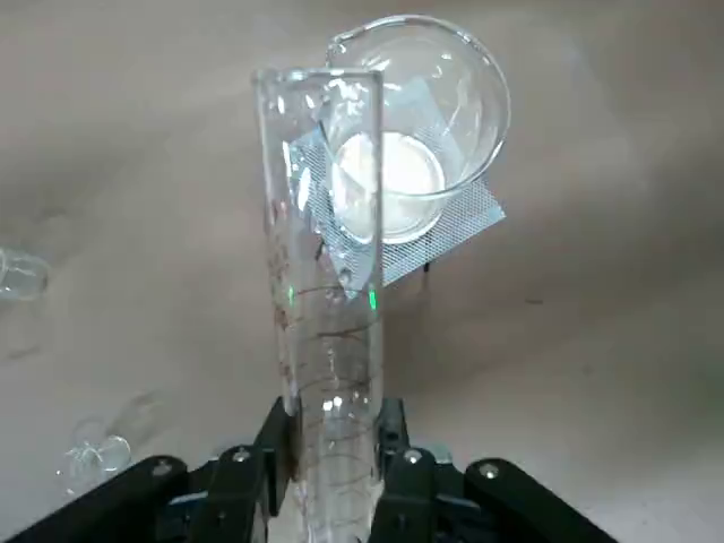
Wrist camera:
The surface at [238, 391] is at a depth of 419 mm.
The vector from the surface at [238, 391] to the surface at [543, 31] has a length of 507 mm.
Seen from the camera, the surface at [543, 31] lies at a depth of 487 mm.
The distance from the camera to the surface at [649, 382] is 445 mm.
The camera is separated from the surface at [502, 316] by 444 mm.
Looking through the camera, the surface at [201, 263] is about 432 mm away.
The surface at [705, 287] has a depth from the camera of 461 mm.
